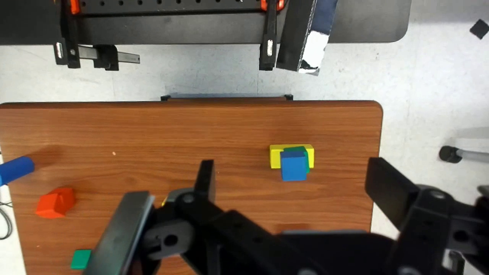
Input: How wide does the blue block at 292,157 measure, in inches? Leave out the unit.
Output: 1.3
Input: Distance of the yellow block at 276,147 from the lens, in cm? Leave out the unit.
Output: 40.9
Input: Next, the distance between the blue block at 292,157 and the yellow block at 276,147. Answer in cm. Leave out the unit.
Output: 5.6
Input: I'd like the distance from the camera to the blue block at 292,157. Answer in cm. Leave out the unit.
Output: 35.6
